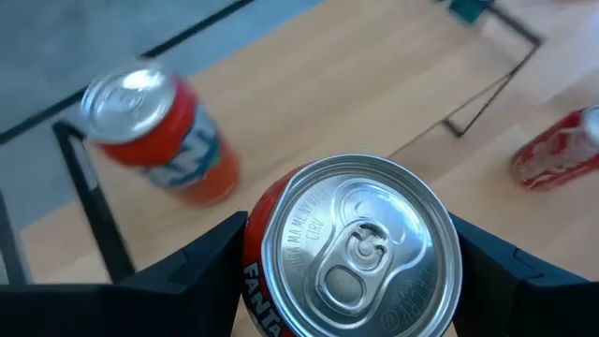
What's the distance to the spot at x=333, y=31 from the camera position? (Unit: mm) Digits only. 332
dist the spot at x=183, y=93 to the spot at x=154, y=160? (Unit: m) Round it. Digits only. 0.04
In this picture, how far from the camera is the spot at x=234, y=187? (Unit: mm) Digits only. 273
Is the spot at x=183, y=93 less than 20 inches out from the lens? yes
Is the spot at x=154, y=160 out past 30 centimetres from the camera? no
